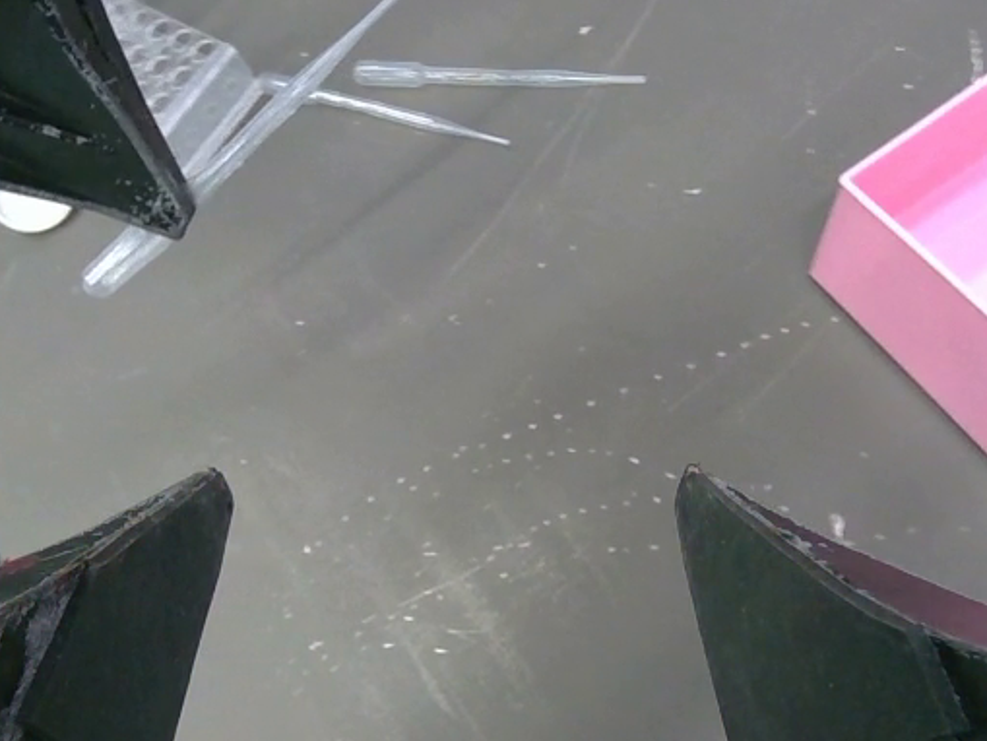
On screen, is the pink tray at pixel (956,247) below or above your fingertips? Above.
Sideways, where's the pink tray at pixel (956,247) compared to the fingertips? Right: 205 millimetres.
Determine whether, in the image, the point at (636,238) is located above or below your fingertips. Above.
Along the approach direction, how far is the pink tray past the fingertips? Around 164 millimetres.
